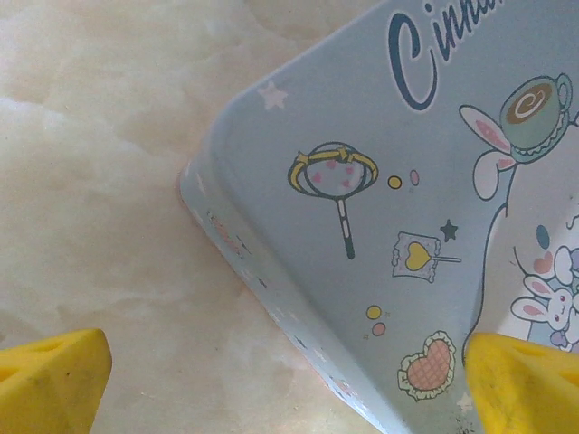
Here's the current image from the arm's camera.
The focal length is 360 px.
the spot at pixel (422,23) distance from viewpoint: 9.0 centimeters
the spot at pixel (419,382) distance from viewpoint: 9.2 centimeters
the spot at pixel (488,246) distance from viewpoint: 10.0 centimeters
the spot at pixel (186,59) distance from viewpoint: 13.9 centimeters
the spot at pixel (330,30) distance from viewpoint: 16.6 centimeters
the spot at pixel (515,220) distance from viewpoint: 10.4 centimeters
